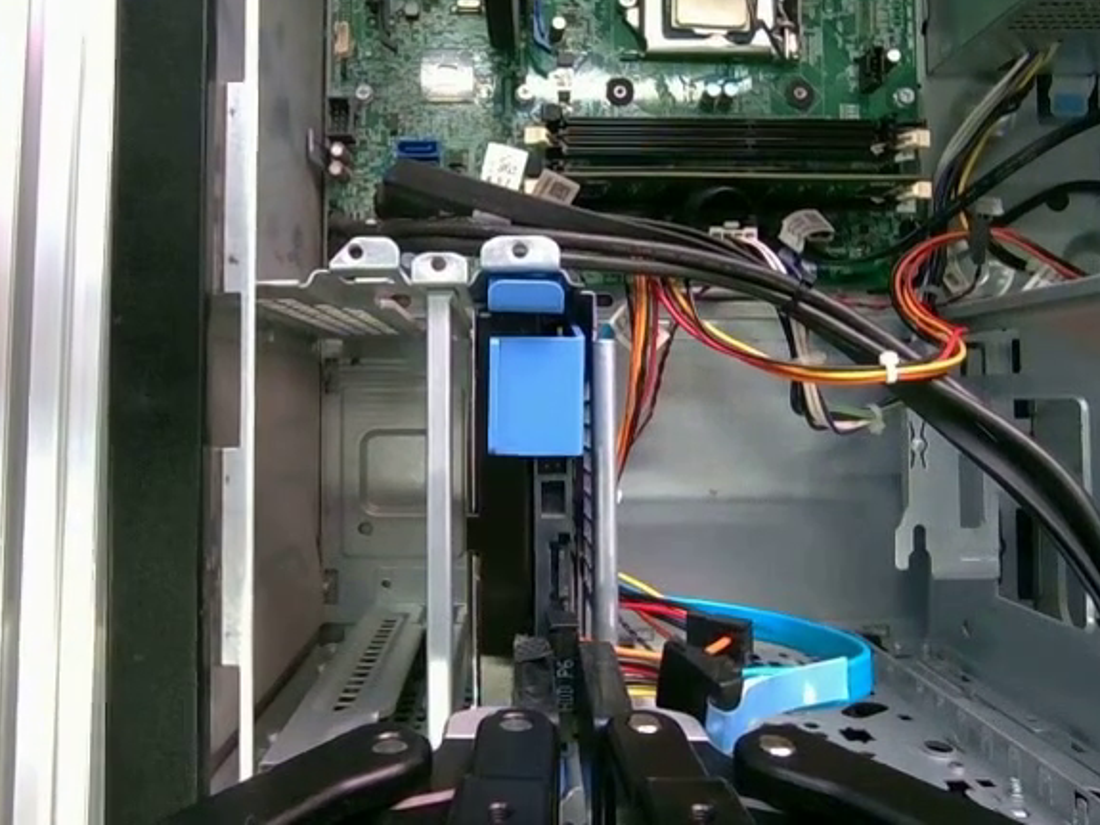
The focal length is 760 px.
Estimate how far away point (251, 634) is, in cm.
15.5
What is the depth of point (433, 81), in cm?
31.0
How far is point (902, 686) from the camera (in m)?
0.263
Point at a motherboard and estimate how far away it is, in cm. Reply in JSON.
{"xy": [706, 64], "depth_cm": 31.1}
